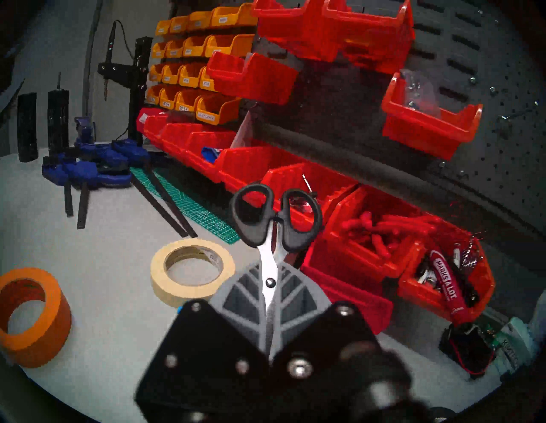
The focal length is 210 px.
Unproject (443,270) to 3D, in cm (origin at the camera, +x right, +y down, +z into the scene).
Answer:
(20.5, 7.2, 21.4)

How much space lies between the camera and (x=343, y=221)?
0.272 meters

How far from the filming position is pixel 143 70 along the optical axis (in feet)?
1.728

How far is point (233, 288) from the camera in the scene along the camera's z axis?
92mm

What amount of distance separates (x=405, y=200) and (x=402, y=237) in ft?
0.526

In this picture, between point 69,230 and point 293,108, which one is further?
point 293,108

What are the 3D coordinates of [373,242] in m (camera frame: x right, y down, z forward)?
(0.138, 0.044, 0.268)

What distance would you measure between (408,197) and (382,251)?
0.620 feet

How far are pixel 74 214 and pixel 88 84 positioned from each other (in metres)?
2.125

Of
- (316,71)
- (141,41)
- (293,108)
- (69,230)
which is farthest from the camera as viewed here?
(141,41)

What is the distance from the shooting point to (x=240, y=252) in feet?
1.207

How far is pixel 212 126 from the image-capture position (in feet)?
1.746

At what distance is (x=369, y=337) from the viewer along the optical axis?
2.41 inches

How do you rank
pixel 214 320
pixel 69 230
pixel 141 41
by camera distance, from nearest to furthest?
pixel 214 320
pixel 69 230
pixel 141 41

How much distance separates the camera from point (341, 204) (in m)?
0.263

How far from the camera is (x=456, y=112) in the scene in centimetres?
27.7

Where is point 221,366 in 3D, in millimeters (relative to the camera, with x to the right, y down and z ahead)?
(-13, 43, 51)

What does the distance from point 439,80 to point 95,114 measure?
2.482m

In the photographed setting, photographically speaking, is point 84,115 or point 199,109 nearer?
point 199,109

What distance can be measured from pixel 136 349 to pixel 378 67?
500mm

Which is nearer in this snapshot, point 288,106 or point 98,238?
point 98,238

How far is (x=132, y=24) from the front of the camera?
109.9 cm

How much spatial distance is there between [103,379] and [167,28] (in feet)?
2.688
